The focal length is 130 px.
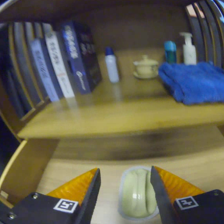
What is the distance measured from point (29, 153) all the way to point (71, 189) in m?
0.219

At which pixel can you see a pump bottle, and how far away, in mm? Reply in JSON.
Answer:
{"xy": [189, 48], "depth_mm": 304}

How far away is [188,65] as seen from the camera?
0.280 m

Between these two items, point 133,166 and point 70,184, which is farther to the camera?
point 133,166

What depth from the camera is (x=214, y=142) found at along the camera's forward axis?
25.7 centimetres

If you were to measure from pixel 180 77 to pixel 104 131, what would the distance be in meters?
0.184

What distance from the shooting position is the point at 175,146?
0.284 m

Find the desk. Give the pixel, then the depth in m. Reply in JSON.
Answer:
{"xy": [122, 116], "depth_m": 0.215}

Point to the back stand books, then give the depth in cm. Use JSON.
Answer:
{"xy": [63, 63], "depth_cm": 31.0}

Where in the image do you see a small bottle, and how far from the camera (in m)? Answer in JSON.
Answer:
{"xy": [111, 65], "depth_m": 0.360}

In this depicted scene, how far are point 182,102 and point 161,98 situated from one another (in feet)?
0.148

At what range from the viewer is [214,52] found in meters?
0.234

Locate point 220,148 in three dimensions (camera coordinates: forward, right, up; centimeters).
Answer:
(23.5, 28.7, -10.5)

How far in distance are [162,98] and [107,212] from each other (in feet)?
0.971

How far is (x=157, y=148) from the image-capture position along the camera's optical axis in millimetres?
293

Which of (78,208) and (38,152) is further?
(38,152)

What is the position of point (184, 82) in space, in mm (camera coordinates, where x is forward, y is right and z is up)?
(199, 128, 65)

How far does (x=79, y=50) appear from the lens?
288mm

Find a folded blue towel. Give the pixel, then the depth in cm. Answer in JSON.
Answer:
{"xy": [202, 82], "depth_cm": 18.6}

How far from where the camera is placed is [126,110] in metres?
0.232

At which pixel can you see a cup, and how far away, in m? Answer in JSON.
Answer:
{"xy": [145, 67], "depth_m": 0.346}

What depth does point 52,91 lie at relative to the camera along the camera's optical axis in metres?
0.346

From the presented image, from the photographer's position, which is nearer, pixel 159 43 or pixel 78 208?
pixel 78 208
